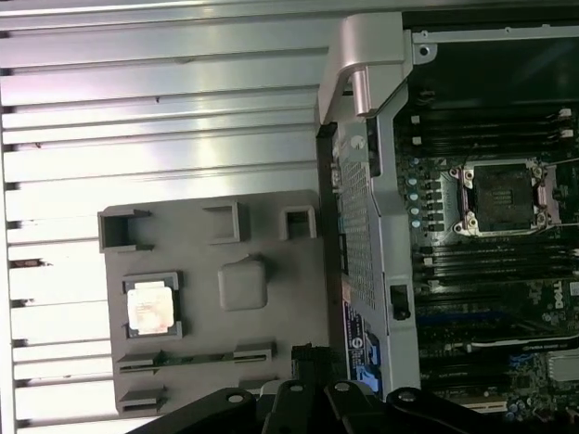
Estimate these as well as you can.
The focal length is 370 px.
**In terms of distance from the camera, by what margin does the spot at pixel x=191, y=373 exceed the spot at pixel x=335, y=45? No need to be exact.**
~5in

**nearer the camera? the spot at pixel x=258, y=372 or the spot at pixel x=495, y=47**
The spot at pixel x=495, y=47

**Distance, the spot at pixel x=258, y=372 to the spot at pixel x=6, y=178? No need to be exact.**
~13in

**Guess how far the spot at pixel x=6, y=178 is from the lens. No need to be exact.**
~15in

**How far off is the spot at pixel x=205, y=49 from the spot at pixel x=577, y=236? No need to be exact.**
~17in

